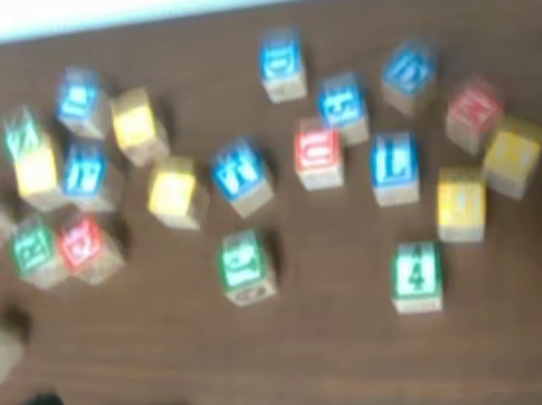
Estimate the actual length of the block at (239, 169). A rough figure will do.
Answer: 51 mm.
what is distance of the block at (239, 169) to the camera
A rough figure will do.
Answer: 447 mm.
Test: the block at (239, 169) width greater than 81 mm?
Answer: Nope.
